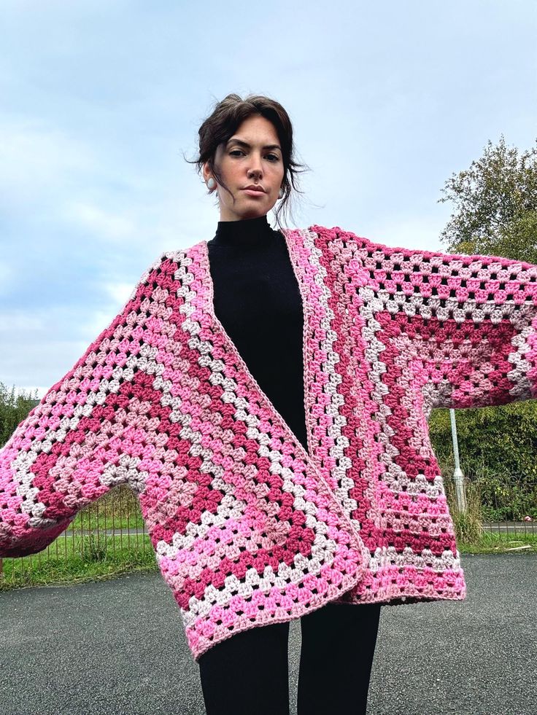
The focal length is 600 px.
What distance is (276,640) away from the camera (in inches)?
50.9

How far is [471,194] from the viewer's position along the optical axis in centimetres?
1577

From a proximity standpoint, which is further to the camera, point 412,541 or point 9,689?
point 9,689

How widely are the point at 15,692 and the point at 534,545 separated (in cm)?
606

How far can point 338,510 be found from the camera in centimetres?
137

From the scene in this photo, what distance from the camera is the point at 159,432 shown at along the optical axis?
4.95 ft

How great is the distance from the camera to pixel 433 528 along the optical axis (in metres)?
1.50

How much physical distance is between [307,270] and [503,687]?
10.8ft

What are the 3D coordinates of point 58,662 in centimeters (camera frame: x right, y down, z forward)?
(-152, 221, 438)

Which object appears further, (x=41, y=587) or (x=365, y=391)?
(x=41, y=587)

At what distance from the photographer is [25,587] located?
254 inches

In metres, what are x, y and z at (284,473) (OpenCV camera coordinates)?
(0.04, 0.27, 1.38)

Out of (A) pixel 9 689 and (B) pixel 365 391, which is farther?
(A) pixel 9 689

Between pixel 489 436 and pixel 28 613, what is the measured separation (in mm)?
7479

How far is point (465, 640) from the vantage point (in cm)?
452

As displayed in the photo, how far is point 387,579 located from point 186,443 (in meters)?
0.57

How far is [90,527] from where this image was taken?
23.7 ft

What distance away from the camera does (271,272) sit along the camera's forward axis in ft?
5.20

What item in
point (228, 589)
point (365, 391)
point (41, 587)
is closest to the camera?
point (228, 589)

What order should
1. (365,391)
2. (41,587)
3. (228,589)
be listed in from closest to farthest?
1. (228,589)
2. (365,391)
3. (41,587)

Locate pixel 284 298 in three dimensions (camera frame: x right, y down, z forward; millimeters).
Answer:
(40, -150, 1529)

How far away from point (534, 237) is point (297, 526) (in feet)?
43.5

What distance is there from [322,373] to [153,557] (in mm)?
6097
